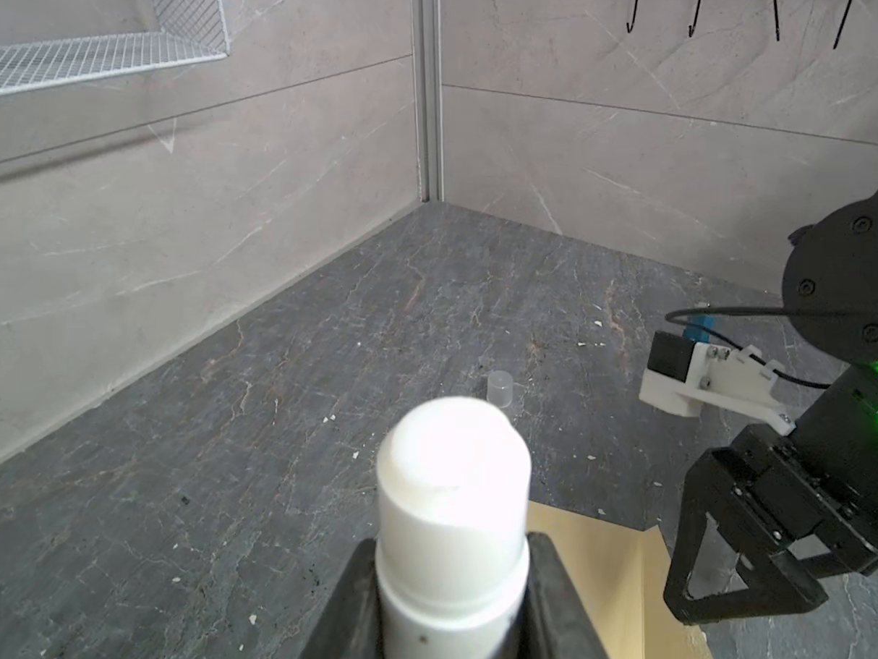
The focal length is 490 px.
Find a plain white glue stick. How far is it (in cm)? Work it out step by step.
Position in the image: (453, 454)
Opposite edges: (377, 573), (526, 575)
Apparent size = √((526 − 377)² + (575 − 573)²) = 149 px
True size ≈ 2.3 cm
Distance = focal length × true size / apparent size = 490 × 2.3 / 149 = 7.6 cm
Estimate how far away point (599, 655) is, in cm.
6.5
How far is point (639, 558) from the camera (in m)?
0.362
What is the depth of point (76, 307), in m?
0.484
